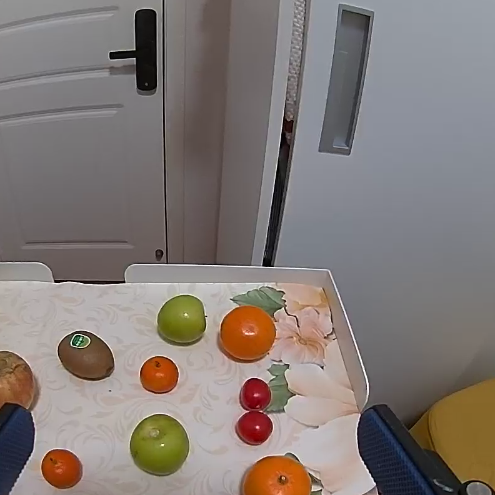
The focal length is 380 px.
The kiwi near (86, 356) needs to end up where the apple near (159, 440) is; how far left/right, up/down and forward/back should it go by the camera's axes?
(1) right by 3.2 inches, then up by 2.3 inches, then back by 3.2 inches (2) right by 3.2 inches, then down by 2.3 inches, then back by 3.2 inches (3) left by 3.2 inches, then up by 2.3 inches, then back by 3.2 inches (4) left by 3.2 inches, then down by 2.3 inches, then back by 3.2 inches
2
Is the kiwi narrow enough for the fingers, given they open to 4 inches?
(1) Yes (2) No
1
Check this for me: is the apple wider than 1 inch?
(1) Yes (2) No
1
